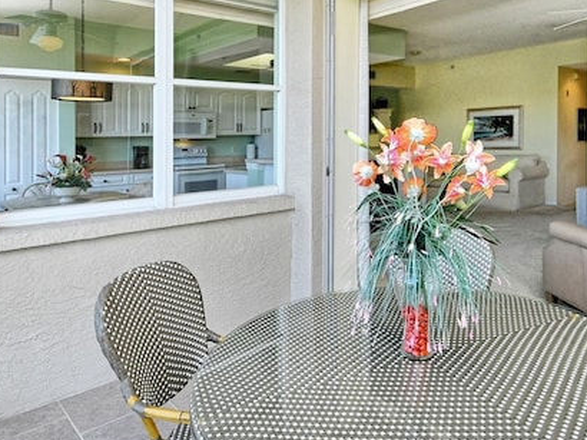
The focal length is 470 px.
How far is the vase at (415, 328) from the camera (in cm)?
125.2
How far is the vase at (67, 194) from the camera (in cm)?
266.3
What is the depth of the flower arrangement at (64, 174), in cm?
266.8
